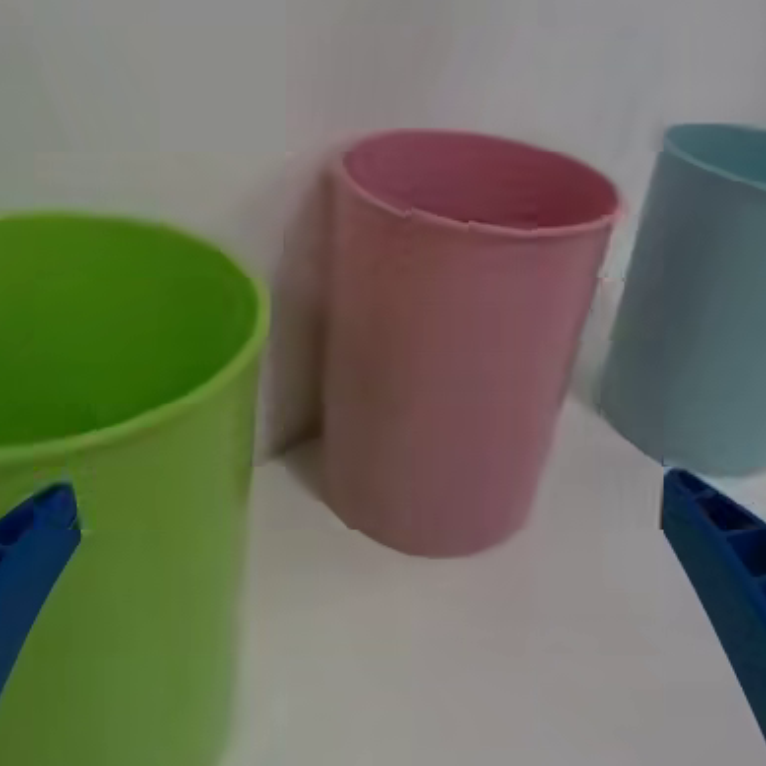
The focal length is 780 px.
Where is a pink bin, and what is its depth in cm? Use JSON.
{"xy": [457, 310], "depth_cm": 39.2}
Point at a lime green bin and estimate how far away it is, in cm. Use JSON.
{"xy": [138, 371], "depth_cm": 36.4}
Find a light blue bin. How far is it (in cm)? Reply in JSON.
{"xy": [739, 280], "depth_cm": 50.5}
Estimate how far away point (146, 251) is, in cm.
33.9
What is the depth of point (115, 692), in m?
0.27
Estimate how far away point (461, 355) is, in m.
0.41
